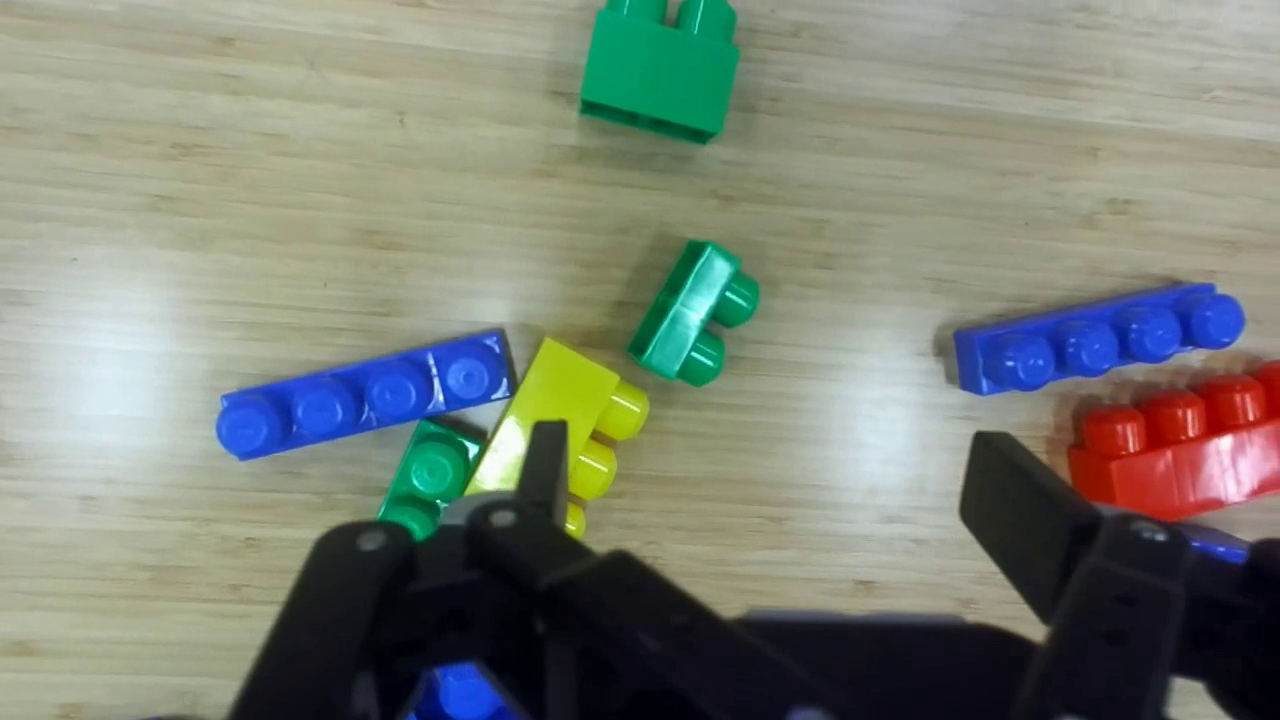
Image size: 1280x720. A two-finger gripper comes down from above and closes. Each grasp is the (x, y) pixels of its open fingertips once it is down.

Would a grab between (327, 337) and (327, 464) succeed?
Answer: Yes

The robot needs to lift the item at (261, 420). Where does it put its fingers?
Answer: [[364, 336], [394, 441]]

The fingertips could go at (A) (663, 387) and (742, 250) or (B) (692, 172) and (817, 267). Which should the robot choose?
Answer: A

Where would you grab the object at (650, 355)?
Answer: [[639, 283], [748, 345]]

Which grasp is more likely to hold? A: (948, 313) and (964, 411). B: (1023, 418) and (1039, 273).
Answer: B

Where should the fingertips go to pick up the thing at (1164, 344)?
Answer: [[1071, 286], [1083, 384]]

